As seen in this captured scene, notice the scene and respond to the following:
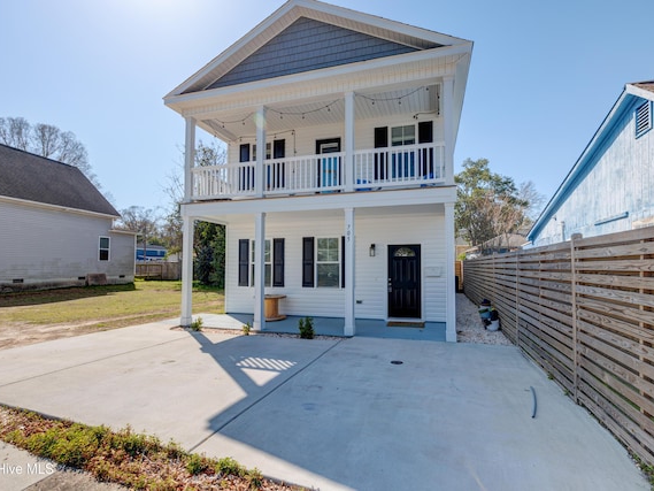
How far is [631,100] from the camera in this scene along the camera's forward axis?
327 inches

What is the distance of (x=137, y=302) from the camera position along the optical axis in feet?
44.8

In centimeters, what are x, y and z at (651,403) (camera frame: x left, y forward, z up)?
(-242, 256, -118)

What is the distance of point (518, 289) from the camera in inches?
256

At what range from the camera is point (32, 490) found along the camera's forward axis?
2.40 meters

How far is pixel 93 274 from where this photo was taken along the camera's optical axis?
19488 millimetres

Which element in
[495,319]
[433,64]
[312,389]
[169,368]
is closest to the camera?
[312,389]

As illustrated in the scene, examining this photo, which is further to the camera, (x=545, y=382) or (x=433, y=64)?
(x=433, y=64)

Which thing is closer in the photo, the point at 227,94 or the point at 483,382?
the point at 483,382

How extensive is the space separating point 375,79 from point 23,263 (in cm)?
1881

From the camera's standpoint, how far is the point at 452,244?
7126 millimetres

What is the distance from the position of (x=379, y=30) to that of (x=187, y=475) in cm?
868

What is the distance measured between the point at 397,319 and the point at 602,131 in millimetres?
7811

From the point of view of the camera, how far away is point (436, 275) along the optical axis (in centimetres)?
916

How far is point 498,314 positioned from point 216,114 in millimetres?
9001

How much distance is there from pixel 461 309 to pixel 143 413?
10730 mm

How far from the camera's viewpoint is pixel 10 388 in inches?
172

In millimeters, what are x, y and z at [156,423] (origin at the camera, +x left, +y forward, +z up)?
(1759, 3414, -1841)

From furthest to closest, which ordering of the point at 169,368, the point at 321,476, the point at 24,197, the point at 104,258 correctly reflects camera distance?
the point at 104,258 > the point at 24,197 > the point at 169,368 > the point at 321,476

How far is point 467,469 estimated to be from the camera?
2658 mm

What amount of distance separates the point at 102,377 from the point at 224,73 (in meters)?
7.89

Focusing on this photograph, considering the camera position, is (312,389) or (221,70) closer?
(312,389)

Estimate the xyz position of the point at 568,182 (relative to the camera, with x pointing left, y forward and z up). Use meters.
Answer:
(-8.55, 12.10, 2.24)
